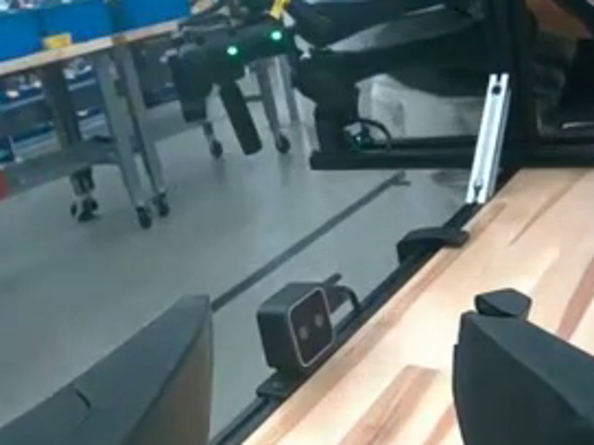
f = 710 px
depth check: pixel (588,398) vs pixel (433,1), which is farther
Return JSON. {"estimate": "pixel (433,1)"}
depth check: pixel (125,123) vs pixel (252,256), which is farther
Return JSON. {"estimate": "pixel (125,123)"}
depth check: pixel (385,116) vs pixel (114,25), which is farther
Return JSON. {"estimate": "pixel (114,25)"}
